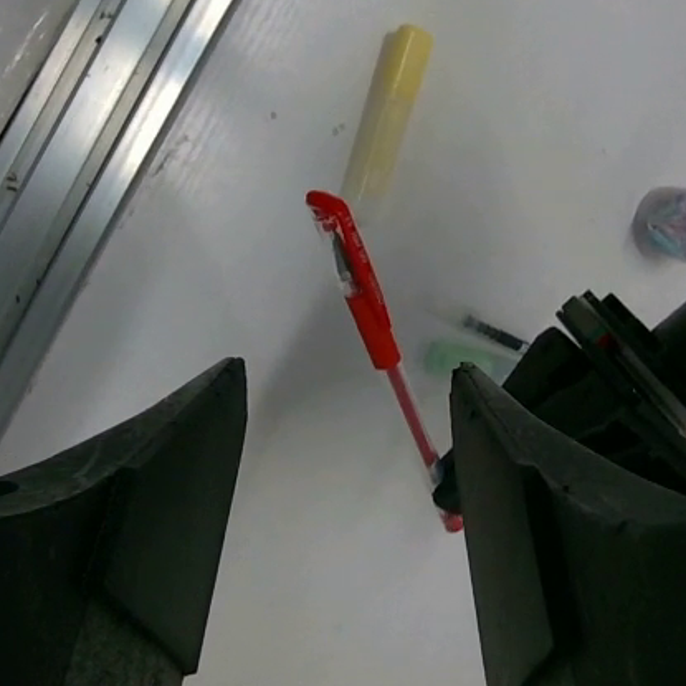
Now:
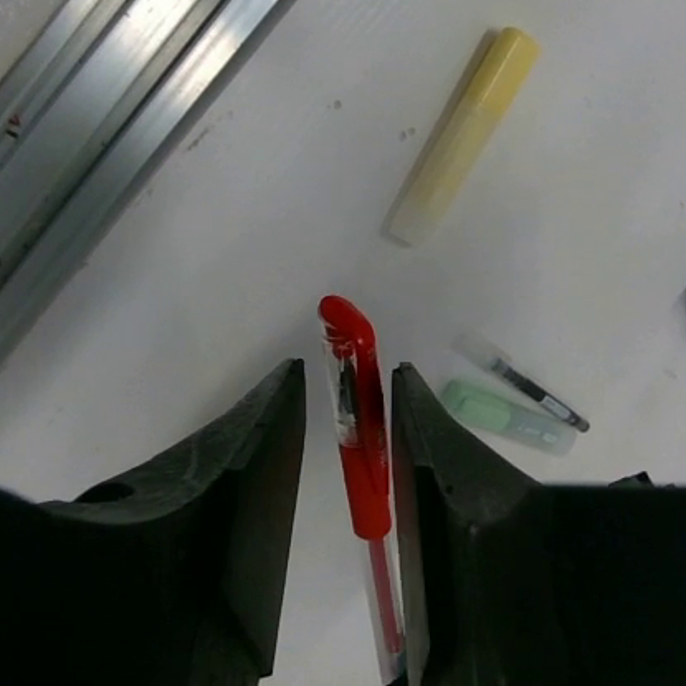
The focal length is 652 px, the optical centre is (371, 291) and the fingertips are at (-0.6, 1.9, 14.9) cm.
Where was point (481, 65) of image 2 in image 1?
[387, 61]
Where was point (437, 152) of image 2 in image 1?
[366, 140]
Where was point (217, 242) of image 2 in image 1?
[196, 247]
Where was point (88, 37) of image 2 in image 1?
[61, 98]
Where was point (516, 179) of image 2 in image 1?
[444, 152]
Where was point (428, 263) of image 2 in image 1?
[383, 238]
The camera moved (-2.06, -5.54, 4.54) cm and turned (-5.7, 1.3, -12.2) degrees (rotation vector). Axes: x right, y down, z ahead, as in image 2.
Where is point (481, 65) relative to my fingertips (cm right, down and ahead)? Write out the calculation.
Same point in image 1: (387, 61)
Lens distortion: small
With the camera's turn undone = (387, 61) rotated by (5.7, -1.3, 12.2) degrees = (430, -7)
Parallax in y = -7 - 65 = -72 px
Pixels from centre = -7 - 291 = -298 px
Depth = (focal length × move down - pixels from centre × move ahead) / parallax = (652 × (-5.54) - (-298) × 4.54) / (-72) = (-3612.08 - (-1352.92)) / (-72) = -2259.16 / (-72) = 31.4 cm
Right of the camera = (x - centre x) × depth / focal length = (481 - 371) × 31.4 / 652 = 5.3 cm
Down from the camera = (y - centre y) × depth / focal length = (65 - 291) × 31.4 / 652 = -10.9 cm
Offset = (right, down, depth) - fingertips = (5.3, -10.9, 31.4) - (-0.6, 1.9, 14.9) = (5.9, -12.8, 16.5) cm
Would closing now pinch that exact spot? no
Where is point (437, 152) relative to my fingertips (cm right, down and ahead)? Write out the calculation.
Same point in image 1: (366, 140)
Lens distortion: small
With the camera's turn undone = (366, 140) rotated by (5.7, -1.3, 12.2) degrees = (391, 71)
Parallax in y = 71 - 152 = -81 px
Pixels from centre = 71 - 291 = -220 px
Depth = (focal length × move down - pixels from centre × move ahead) / parallax = (652 × (-5.54) - (-220) × 4.54) / (-81) = (-3612.08 - (-998.8)) / (-81) = -2613.28 / (-81) = 32.3 cm
Right of the camera = (x - centre x) × depth / focal length = (437 - 371) × 32.3 / 652 = 3.3 cm
Down from the camera = (y - centre y) × depth / focal length = (152 - 291) × 32.3 / 652 = -6.9 cm
Offset = (right, down, depth) - fingertips = (3.3, -6.9, 32.3) - (-0.6, 1.9, 14.9) = (3.9, -8.8, 17.4) cm
Would closing now pinch that exact spot? no
